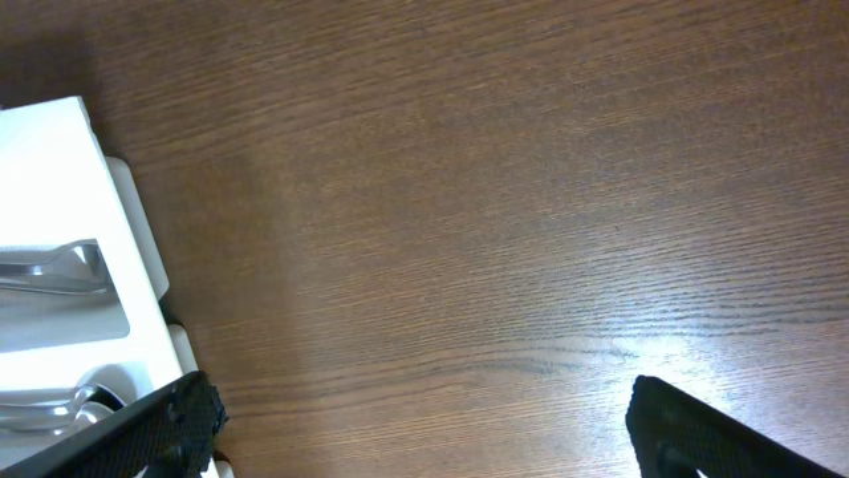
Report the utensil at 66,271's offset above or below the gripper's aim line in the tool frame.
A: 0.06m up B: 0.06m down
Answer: B
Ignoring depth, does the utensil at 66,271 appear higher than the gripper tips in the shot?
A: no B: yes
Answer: B
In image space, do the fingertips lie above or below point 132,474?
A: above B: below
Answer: A
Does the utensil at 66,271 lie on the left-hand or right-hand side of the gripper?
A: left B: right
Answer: A
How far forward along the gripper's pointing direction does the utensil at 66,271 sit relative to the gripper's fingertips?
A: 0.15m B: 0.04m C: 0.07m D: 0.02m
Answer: A
